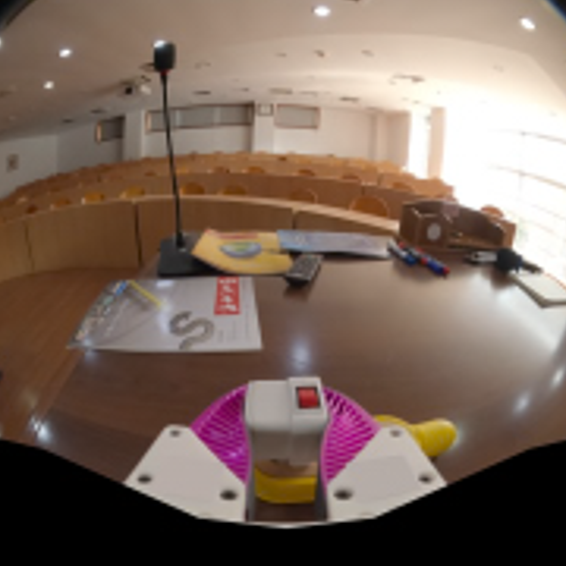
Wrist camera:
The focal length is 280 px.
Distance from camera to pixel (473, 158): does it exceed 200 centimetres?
yes

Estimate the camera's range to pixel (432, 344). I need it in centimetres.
The depth is 34.3 centimetres.

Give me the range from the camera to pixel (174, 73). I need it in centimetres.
Maybe 286.7 centimetres.

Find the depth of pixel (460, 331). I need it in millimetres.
368 millimetres or so.

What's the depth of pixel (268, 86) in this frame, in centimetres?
About 415.8 centimetres from the camera.

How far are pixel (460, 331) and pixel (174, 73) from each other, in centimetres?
It's about 440.8 centimetres.

